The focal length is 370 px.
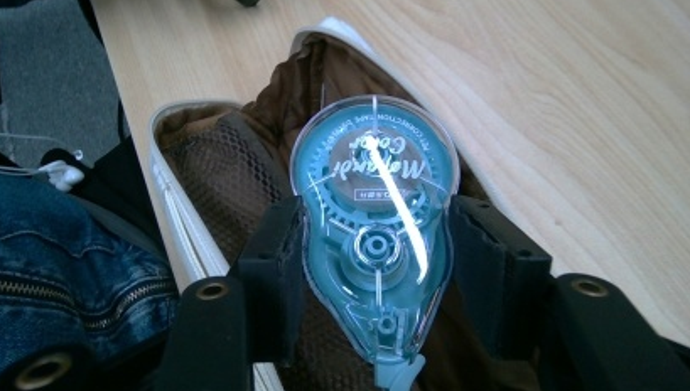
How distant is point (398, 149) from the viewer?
0.10 metres

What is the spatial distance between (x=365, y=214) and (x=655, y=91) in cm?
27.7

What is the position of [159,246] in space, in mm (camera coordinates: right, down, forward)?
(-145, 40, 285)

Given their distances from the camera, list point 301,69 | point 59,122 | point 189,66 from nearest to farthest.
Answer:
point 301,69, point 189,66, point 59,122

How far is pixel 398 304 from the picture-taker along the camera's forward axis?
0.278 ft

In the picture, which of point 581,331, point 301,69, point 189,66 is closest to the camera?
point 581,331

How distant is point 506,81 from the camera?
10.37 inches

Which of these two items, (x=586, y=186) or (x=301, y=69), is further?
(x=586, y=186)

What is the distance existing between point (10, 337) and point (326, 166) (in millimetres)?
182

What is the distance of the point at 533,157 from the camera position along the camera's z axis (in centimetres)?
24.3

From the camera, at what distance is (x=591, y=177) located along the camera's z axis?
0.24m

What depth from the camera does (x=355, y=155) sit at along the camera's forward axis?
0.10 meters

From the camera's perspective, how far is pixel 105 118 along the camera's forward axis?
104.9cm

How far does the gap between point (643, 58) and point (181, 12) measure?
14.14 inches

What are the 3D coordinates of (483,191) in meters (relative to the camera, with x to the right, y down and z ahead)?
(0.041, -0.001, 0.108)

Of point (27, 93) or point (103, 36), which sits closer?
point (103, 36)

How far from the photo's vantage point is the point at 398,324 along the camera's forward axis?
8.3 centimetres

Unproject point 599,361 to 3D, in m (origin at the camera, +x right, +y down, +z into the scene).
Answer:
(0.034, 0.022, 0.049)

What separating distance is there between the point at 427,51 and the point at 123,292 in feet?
0.89

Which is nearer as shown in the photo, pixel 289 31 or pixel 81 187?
pixel 289 31

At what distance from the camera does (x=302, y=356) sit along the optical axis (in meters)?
0.16

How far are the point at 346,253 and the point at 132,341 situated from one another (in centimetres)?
20.6

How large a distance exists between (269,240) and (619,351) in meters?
0.06
